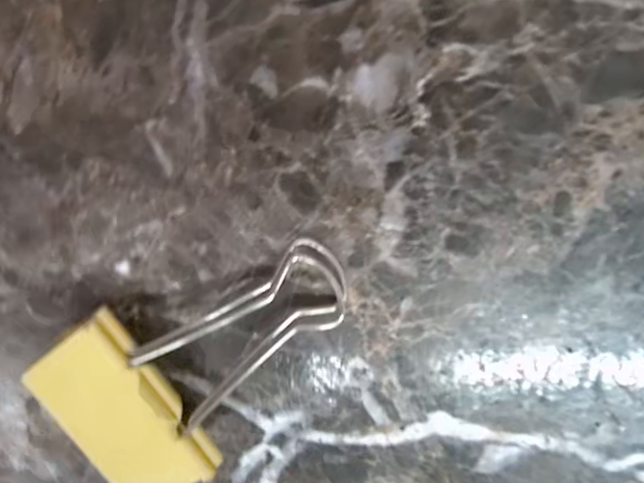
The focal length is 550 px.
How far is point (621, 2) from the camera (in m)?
0.10
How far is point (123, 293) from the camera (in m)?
0.15
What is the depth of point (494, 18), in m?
0.11
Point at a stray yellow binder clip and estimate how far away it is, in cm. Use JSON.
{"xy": [95, 382], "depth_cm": 14.5}
